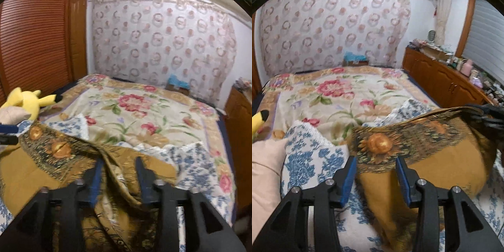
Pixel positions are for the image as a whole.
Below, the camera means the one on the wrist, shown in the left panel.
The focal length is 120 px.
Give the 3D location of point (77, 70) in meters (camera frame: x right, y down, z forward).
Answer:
(-0.747, -0.871, 1.630)

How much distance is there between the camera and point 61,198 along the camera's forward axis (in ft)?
0.175

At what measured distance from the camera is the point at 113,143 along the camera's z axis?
1.875ft

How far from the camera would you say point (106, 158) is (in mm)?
153

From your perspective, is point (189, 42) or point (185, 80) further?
point (185, 80)

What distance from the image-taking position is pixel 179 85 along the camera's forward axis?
1.433 metres

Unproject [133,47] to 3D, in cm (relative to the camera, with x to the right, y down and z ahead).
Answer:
(12.4, -116.3, 148.5)

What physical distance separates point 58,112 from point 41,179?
65.7 cm

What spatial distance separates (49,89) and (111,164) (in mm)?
1054

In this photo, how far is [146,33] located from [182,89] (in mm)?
929

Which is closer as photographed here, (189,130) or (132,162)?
(132,162)

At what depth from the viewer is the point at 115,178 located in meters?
0.127

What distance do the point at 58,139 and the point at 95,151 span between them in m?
0.078

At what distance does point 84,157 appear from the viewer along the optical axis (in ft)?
0.562

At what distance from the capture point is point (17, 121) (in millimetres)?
238

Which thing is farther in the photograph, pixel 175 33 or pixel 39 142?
pixel 175 33

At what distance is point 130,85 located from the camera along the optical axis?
1.127 metres
